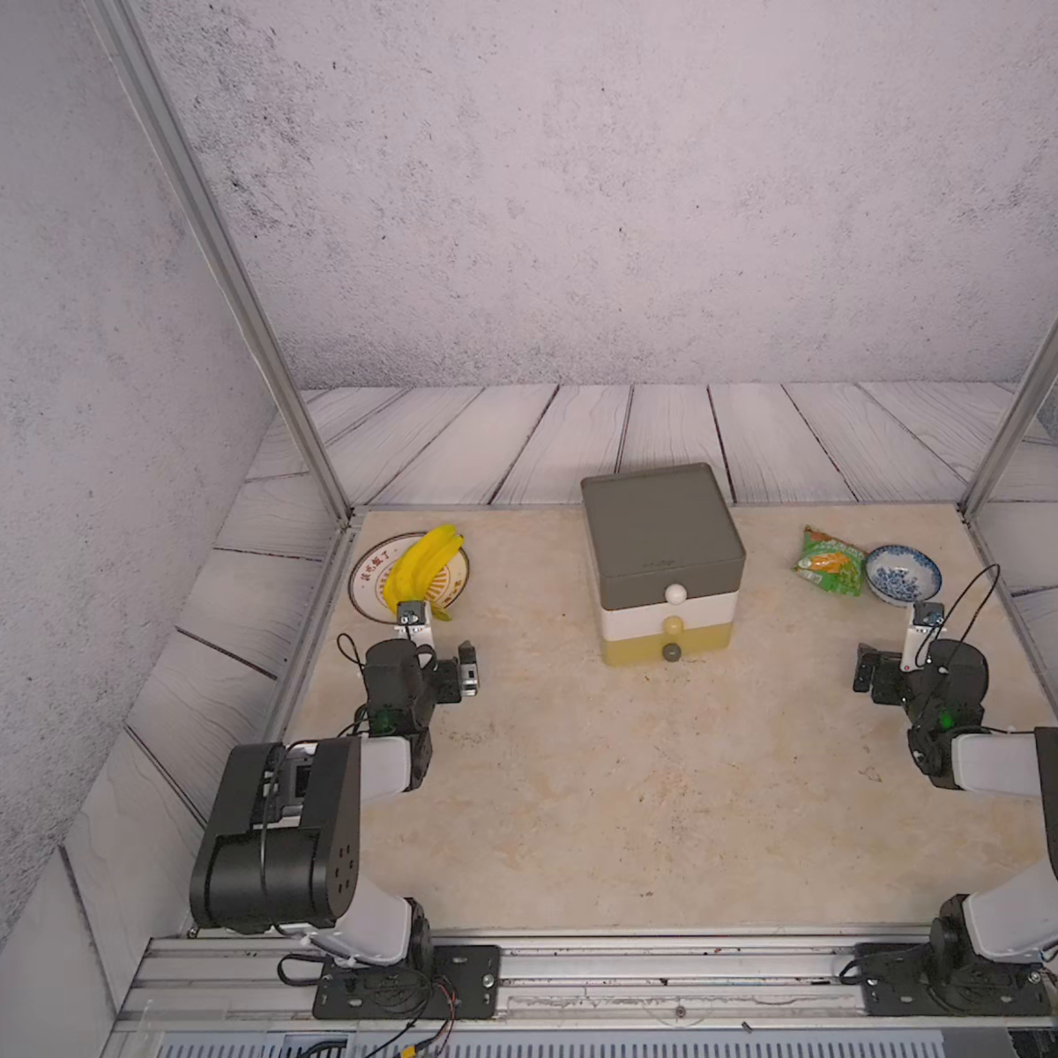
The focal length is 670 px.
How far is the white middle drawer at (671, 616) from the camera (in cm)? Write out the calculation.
Physical size ~ 20.1 cm
Opposite edges: (601, 625), (741, 607)
Apparent size = sqrt((741 - 601)**2 + (625 - 607)**2) = 141 px
Distance from the camera = focal length * physical size / apparent size = 670 * 20.1 / 141 = 95.5 cm
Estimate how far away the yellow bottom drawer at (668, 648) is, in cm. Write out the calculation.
Physical size ~ 19.5 cm
Opposite edges: (605, 656), (731, 639)
Apparent size = sqrt((731 - 605)**2 + (656 - 639)**2) = 127 px
Distance from the camera = focal length * physical size / apparent size = 670 * 19.5 / 127 = 102.9 cm
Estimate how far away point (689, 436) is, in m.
1.16
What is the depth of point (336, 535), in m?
1.26
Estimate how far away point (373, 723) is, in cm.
74.0
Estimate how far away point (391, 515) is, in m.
1.25
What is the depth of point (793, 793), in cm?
89.4
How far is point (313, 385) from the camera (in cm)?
107.8
